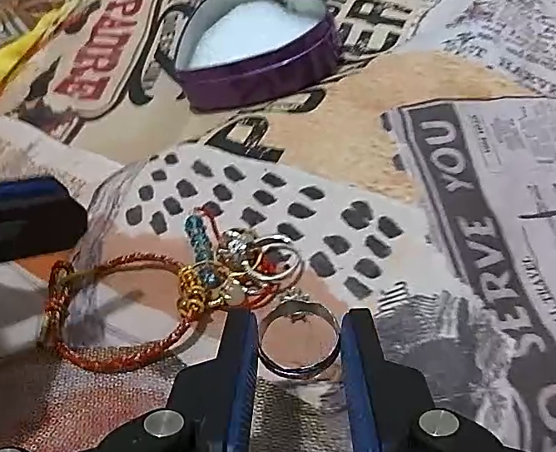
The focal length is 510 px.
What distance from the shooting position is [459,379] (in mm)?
150

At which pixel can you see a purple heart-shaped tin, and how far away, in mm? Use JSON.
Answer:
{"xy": [258, 82], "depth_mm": 294}

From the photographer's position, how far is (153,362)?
162 millimetres

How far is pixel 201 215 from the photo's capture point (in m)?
0.22

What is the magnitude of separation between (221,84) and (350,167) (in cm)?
11.4

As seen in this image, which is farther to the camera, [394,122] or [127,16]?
[127,16]

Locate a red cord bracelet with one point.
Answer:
[133,357]

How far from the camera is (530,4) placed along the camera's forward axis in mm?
318

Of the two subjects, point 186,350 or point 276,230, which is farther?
point 276,230

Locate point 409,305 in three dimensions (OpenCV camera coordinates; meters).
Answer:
(0.045, 0.028, 0.174)

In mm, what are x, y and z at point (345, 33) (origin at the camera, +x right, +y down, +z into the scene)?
(45, -130, 329)

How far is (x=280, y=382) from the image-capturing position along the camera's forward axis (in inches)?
6.04

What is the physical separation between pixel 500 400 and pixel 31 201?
0.16 metres

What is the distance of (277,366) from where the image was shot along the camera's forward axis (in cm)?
15.8

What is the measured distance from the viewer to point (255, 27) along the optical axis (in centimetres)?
31.9

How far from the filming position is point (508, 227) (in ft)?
0.66

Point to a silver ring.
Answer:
[300,371]

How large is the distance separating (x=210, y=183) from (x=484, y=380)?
0.14m

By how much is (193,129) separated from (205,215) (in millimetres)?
105

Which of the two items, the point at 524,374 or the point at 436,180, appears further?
the point at 436,180
